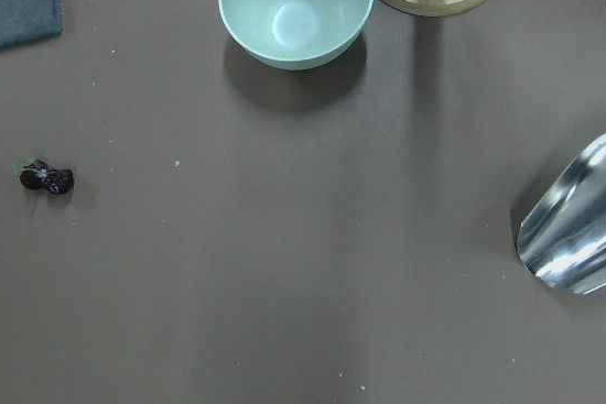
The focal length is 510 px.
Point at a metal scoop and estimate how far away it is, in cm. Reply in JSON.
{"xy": [582, 239], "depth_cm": 39.2}
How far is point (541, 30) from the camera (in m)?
0.47
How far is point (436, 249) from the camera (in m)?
0.42
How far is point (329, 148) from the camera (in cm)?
45.6
